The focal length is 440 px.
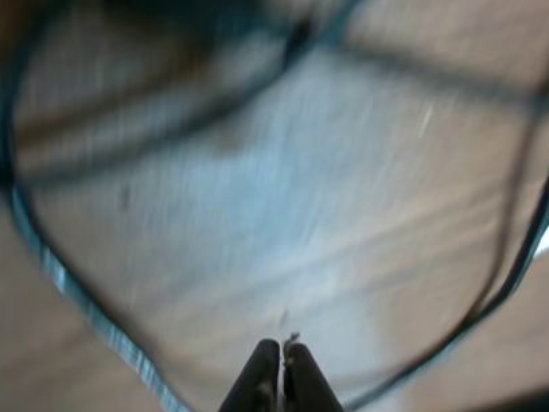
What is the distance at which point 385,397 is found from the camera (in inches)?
8.87

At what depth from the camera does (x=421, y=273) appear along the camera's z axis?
15.8 centimetres

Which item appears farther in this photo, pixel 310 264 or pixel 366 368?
pixel 366 368

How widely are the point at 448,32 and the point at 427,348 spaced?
148 millimetres

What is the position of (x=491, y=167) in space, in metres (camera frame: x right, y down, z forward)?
(0.065, -0.011, 0.128)

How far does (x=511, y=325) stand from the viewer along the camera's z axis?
0.20 m

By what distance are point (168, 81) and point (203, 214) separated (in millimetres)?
39

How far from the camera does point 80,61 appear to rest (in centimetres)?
8.7

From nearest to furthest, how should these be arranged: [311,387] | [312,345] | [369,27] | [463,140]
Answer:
1. [311,387]
2. [369,27]
3. [463,140]
4. [312,345]

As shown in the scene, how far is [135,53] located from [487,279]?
15.0 centimetres

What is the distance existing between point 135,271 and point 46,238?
2.6cm

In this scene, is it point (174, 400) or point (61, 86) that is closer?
point (61, 86)

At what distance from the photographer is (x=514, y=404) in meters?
0.27

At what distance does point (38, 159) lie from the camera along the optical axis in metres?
0.10

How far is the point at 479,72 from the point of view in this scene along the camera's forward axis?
0.347 feet

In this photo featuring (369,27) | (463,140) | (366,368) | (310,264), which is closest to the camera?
(369,27)

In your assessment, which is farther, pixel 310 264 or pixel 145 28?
pixel 310 264

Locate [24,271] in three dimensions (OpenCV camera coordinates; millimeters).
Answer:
(-68, 18, 121)

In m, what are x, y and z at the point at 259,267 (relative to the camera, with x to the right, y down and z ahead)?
(-0.005, 0.019, 0.138)

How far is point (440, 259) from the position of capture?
0.15m

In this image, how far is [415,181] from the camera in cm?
12.6

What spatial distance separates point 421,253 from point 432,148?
0.04 m
